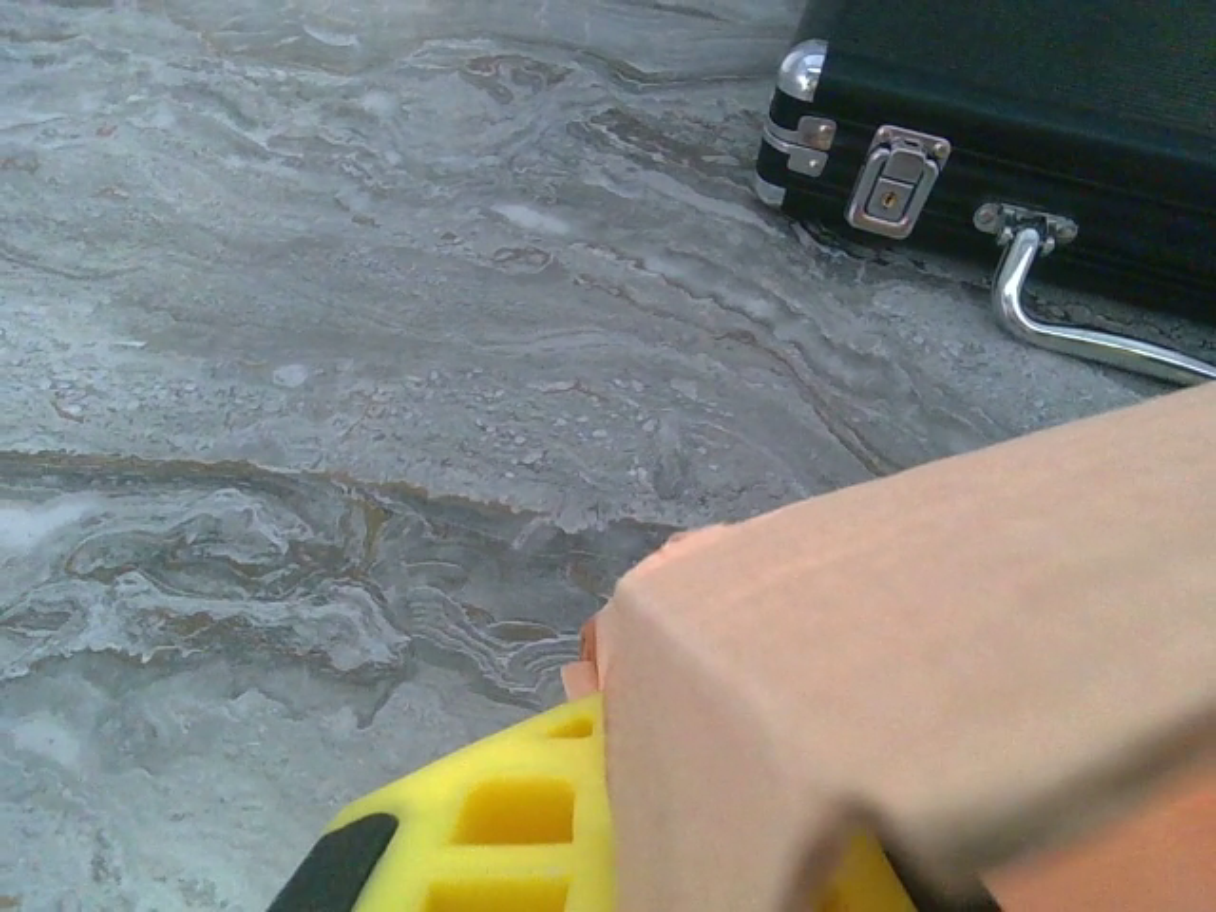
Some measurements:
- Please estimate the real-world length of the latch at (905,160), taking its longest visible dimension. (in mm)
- About 36 mm
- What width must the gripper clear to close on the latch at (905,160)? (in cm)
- About 2.5 cm
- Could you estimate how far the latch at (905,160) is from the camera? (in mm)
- About 262 mm
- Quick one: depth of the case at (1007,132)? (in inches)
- About 10.0 in
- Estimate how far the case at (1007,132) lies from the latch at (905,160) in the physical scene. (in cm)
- About 3.4 cm
